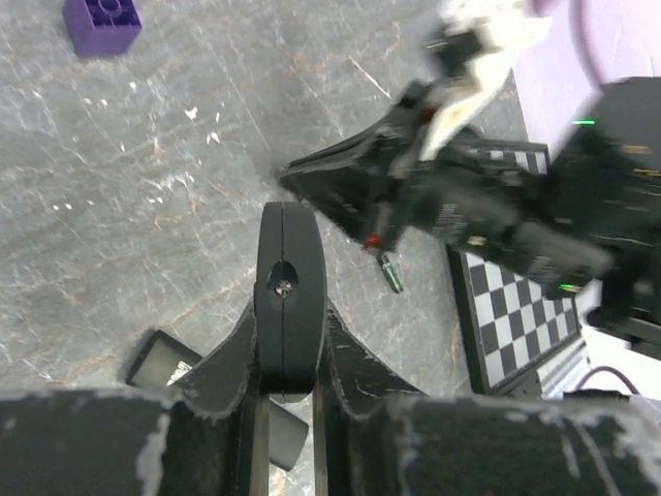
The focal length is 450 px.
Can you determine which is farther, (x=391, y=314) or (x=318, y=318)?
(x=391, y=314)

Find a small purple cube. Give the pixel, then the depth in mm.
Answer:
(102, 23), 262 mm

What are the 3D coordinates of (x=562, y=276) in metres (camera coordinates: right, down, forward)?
(0.125, 0.016, 0.251)

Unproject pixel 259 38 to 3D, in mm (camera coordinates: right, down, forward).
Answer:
(-63, -186, 392)

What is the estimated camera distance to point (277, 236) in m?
0.088

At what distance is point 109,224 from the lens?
0.285m

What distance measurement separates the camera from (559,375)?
2.256ft

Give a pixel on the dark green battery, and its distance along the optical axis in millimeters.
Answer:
(391, 274), 462 millimeters

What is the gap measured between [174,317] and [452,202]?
0.657 feet

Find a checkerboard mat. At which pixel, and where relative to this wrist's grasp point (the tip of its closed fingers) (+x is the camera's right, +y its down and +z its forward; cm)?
(515, 310), offset (25.3, 6.2, 44.9)

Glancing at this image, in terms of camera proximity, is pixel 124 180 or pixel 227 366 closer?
pixel 227 366

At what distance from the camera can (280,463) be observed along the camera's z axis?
339 millimetres

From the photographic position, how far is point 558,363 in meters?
0.682

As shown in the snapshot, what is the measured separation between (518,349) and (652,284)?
1.268ft

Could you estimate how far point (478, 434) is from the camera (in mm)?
33

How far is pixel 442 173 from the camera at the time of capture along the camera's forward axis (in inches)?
9.87

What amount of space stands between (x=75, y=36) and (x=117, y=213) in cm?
11.6

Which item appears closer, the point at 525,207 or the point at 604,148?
the point at 604,148

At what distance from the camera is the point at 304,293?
87mm

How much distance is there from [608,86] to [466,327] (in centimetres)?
37.5
